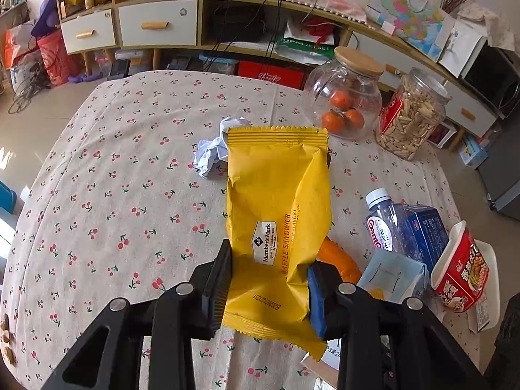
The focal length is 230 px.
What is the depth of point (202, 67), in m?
0.835
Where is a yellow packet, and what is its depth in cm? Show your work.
Location: (279, 216)
Opposite edges: (230, 240), (321, 243)
Apparent size = sqrt((321 - 230)^2 + (243 - 240)^2) = 91 px
True size: about 4.2 cm
Distance = focal length * true size / apparent size = 230 * 4.2 / 91 = 10.6 cm
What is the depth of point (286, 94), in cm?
39.9
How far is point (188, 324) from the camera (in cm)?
6.3
